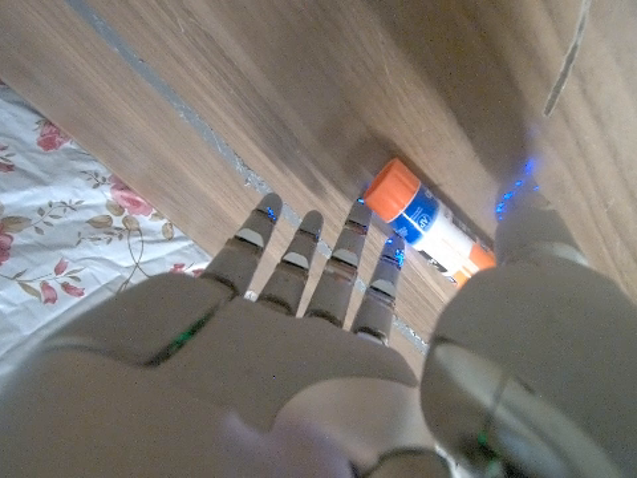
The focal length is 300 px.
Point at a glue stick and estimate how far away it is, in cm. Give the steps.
Pixel: (400, 198)
Edge pixels: (411, 244), (447, 207)
Apparent size = √((447 − 411)² + (244 − 207)²) = 52 px
Physical size ≈ 2.5 cm
Depth = focal length × physical size / apparent size = 300 × 2.5 / 52 = 14.4 cm
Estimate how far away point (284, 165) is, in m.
0.20
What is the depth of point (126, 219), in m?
0.40
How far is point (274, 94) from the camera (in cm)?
16.3
